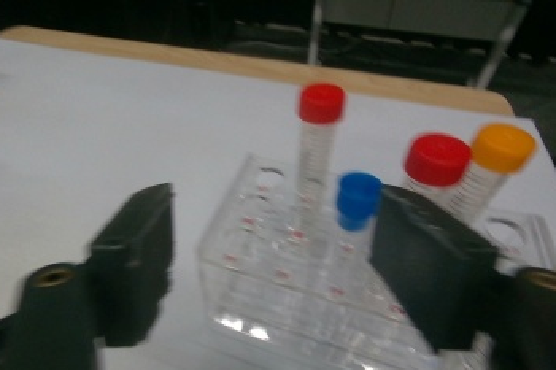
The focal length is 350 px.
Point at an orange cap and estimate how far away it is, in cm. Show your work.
Position in the image: (502, 146)
Endpoints: (490, 169), (514, 128)
Size in pixels = √((514 - 490)² + (169 - 128)²) = 48 px
Actual size ≈ 1.9 cm
Depth = focal length · actual size / size in pixels = 350 · 1.9 / 48 = 13.9 cm
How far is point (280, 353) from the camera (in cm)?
19.5
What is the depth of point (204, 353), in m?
0.20
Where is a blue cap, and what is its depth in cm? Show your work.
Position in the image: (359, 186)
Endpoints: (356, 228), (361, 172)
Size in pixels = √((361 - 356)² + (228 - 172)²) = 56 px
Actual size ≈ 2.2 cm
Depth = focal length · actual size / size in pixels = 350 · 2.2 / 56 = 13.8 cm
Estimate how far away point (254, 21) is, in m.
2.14
